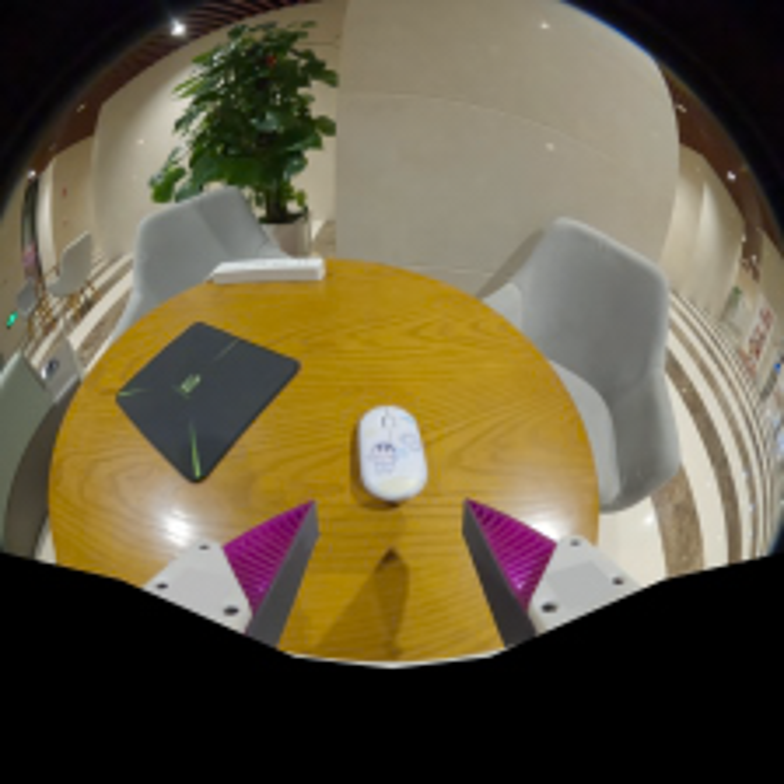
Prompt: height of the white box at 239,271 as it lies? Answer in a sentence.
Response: It's 0.029 m tall.

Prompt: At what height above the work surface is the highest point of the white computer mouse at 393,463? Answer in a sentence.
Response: It reaches 0.026 m.

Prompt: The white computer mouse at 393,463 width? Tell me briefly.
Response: Just about 0.057 m.

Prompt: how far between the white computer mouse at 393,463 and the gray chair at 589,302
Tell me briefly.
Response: Best guess: 0.901 m.

